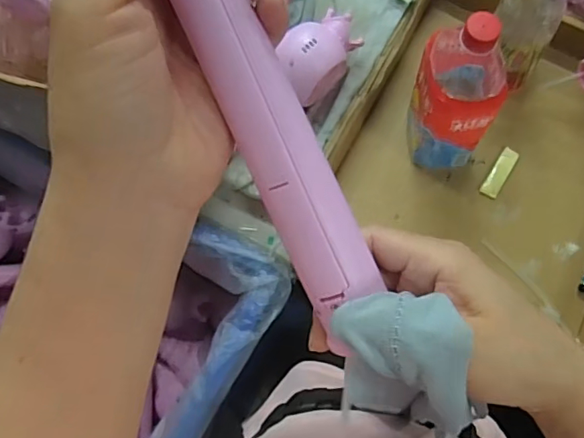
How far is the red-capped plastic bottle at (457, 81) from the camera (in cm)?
54.4
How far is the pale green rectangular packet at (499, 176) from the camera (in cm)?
63.8
